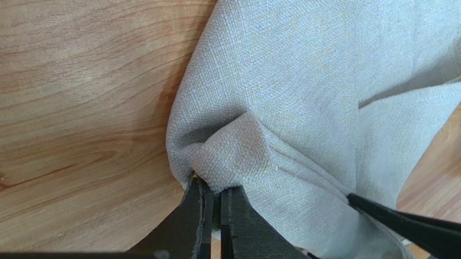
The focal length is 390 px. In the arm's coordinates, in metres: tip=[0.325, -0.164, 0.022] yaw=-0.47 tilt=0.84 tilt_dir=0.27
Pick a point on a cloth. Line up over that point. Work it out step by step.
Cloth: at (333, 71)
Going straight down, the gripper lands at: (194, 169)
Offset right in the image ≈ 0.083 m
Offset up in the image ≈ 0.032 m
Image right, in the arm's axes = (cos(yaw), sin(yaw)) = (cos(-0.47), sin(-0.47)) = (0.892, -0.453)
Image up, in the arm's axes = (-sin(yaw), cos(yaw)) = (0.453, 0.892)
Move = offset right * image right + offset up * image up = 0.083 * (0.892, -0.453) + 0.032 * (0.453, 0.892) = (0.089, -0.009) m
Goal = tip + move = (0.325, -0.164) + (0.089, -0.009) = (0.414, -0.173) m
Distance to move = sqrt(0.089^2 + (-0.009)^2) = 0.089 m
Lined up before the move (within 0.02 m)? 0.089 >= 0.02, so no
